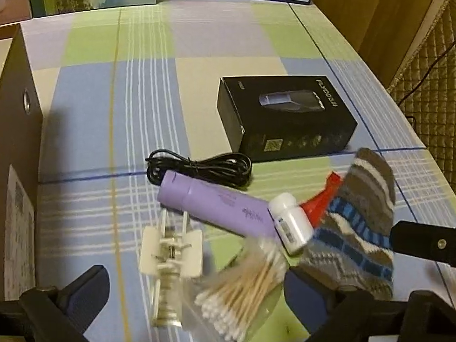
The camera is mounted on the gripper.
distance from the striped sock at column 347, row 251 to the purple tube at column 241, row 213 is roughly nine centimetres
The breadth of the purple tube at column 241, row 213 is about three centimetres.
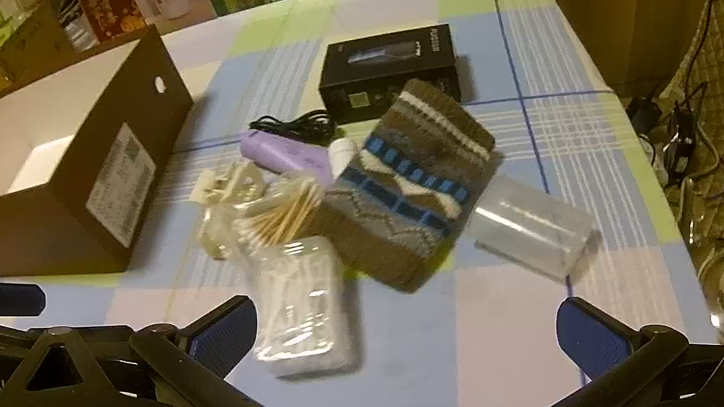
distance from the knitted sock at column 399, row 199 to the black box at column 365, row 74 is roughly fourteen centimetres
The breadth of the knitted sock at column 399, row 199 is about eight centimetres.
